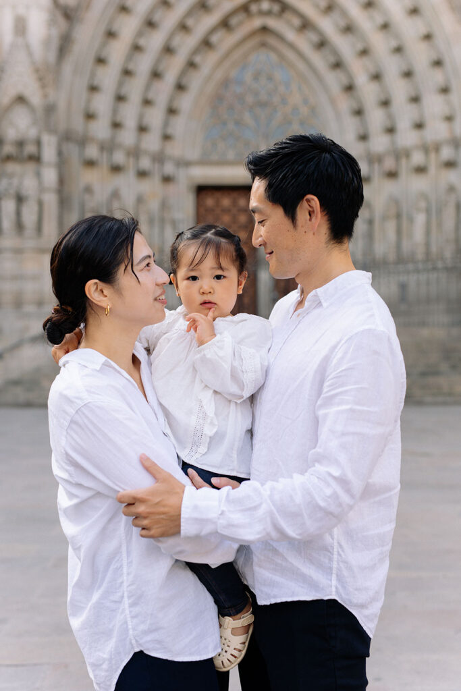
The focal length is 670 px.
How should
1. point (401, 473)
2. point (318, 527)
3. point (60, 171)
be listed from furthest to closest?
point (60, 171)
point (401, 473)
point (318, 527)

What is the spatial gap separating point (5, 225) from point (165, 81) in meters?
4.17

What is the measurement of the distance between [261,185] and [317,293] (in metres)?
0.25

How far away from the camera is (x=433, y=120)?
1230 cm

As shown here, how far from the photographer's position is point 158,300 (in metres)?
1.51

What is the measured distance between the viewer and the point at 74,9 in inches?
458

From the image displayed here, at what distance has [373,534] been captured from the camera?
131 centimetres

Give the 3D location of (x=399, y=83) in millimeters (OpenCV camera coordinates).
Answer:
(3141, -4862, 12477)

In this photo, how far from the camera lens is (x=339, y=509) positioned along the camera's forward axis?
1.18 metres

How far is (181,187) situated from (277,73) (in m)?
3.09

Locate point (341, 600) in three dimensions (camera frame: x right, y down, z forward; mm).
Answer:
(213, 488, 1285)

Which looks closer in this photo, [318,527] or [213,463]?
[318,527]

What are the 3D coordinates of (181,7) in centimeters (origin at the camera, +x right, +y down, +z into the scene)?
(-90, -624, 1243)

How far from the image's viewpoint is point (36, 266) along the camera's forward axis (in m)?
11.4

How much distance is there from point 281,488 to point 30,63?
37.7 ft

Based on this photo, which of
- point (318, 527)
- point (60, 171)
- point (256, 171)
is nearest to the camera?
point (318, 527)

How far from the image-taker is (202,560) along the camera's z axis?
127cm

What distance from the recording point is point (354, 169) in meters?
1.37

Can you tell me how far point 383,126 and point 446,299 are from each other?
3584 mm

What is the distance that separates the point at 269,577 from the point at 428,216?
1191 cm

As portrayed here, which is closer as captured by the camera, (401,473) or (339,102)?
(401,473)

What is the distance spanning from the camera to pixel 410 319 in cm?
1177

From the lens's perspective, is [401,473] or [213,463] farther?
[401,473]
